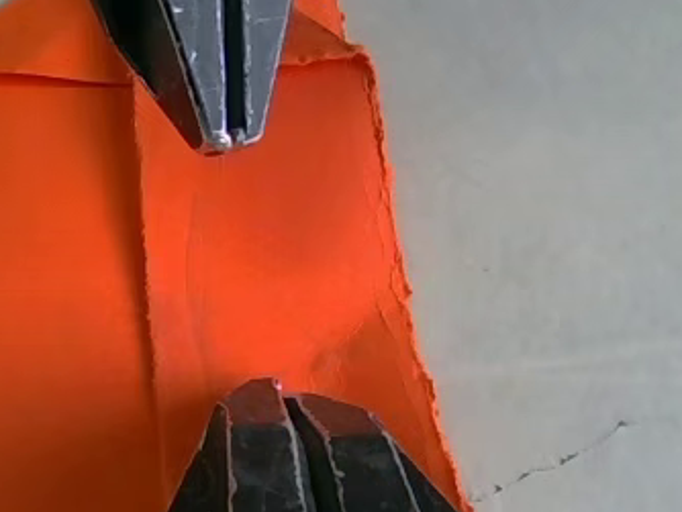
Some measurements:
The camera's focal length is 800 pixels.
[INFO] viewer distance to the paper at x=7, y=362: 4 in
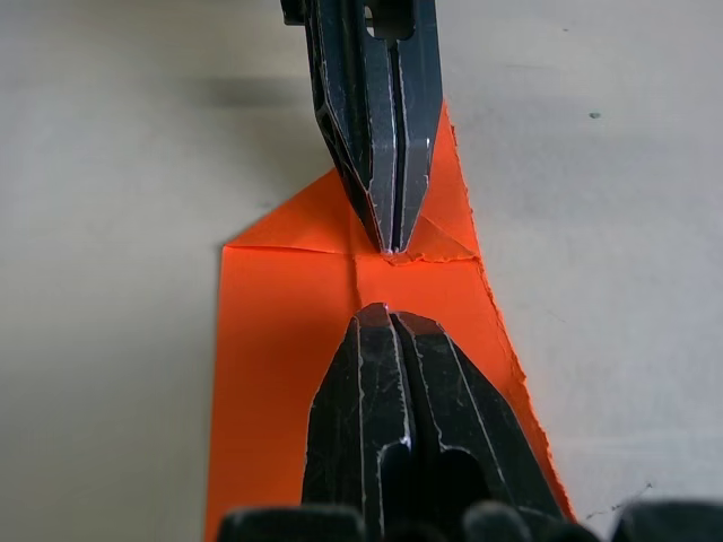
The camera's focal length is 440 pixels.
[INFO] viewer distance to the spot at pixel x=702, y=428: 4 in
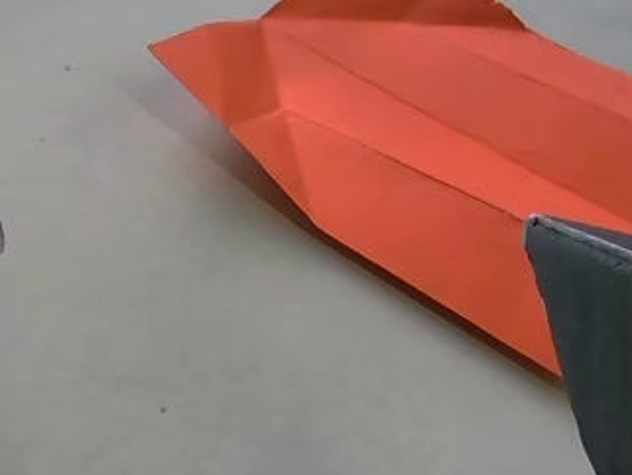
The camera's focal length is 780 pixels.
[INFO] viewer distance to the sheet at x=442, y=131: 10 in
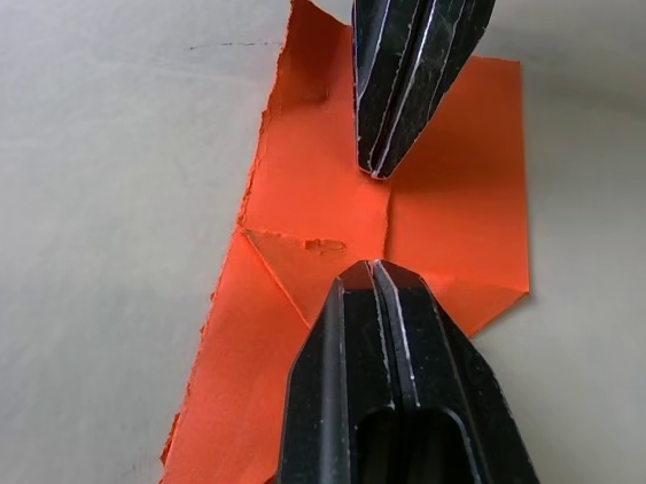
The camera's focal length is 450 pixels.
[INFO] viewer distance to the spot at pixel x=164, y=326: 4 in
